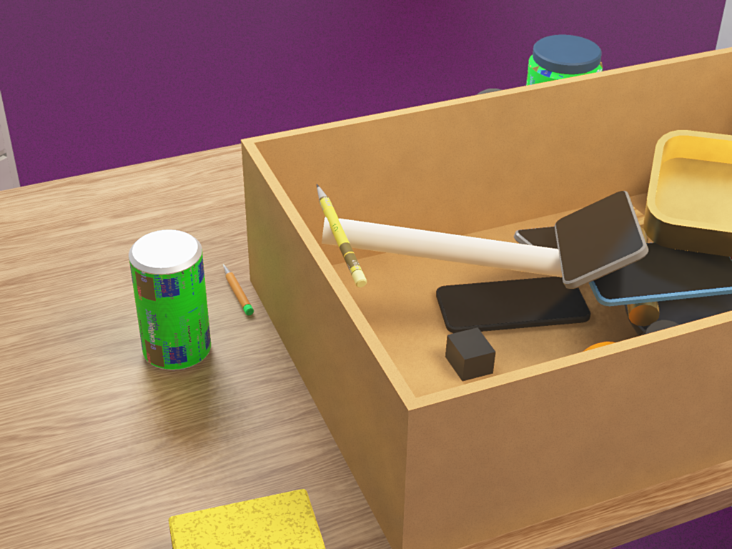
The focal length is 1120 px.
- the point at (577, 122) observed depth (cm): 121.5
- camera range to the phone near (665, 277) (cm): 100.8
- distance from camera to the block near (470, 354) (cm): 104.2
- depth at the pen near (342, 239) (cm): 100.5
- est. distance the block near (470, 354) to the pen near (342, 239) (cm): 16.2
